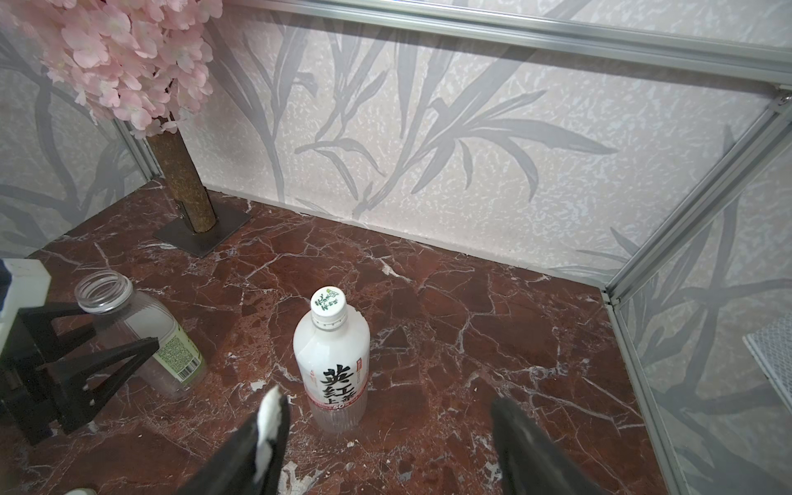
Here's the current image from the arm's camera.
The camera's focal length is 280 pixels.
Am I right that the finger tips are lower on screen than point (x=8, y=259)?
Yes.

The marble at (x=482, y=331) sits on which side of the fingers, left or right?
I'd say right.

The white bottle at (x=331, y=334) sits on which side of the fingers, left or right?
I'd say left.

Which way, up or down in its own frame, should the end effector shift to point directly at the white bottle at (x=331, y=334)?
The gripper should go down.

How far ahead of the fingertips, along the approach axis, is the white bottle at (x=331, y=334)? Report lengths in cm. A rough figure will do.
Roughly 13 centimetres ahead of the tips.

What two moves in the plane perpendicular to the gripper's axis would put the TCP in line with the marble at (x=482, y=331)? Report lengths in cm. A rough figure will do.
Move 17 centimetres to the right and 25 centimetres down.

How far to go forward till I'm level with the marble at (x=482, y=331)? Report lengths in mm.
Roughly 322 millimetres.

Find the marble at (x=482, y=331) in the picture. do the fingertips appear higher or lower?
The fingertips are lower in the picture.

